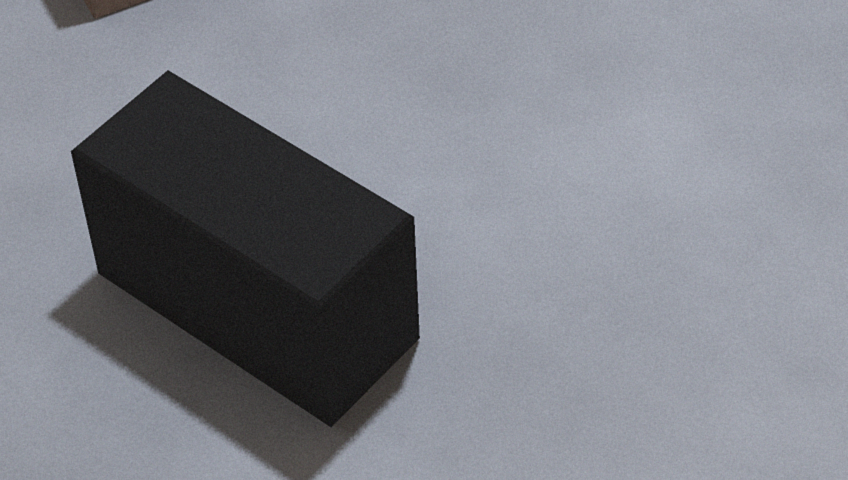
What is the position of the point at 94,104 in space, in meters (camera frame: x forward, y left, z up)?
(0.486, 0.074, 0.031)

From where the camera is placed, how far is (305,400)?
1.400ft

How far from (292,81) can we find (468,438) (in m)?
0.106

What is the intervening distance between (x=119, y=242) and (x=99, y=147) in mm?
23

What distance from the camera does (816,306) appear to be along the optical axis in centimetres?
44.4

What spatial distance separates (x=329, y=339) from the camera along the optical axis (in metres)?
0.407

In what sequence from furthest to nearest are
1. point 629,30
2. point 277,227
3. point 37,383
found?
1. point 629,30
2. point 37,383
3. point 277,227

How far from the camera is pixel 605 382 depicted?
17.06 inches

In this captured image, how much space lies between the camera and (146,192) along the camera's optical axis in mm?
416

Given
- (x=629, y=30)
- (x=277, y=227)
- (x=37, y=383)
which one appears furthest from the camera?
(x=629, y=30)

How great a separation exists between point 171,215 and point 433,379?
64 mm

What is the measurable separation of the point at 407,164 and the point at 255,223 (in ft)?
0.229

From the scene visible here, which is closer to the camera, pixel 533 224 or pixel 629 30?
pixel 533 224

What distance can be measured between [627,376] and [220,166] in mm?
92

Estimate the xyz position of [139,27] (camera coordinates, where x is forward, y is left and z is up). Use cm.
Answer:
(50.2, 6.6, 4.9)

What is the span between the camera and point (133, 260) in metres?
0.438

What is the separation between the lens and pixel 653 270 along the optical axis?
0.451 meters

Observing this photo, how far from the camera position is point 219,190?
0.416m

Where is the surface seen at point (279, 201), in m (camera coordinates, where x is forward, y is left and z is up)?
(0.413, 0.028, 0.007)

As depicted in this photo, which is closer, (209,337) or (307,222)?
(307,222)

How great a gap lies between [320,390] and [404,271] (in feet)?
0.093

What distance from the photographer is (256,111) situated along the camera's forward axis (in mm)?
484
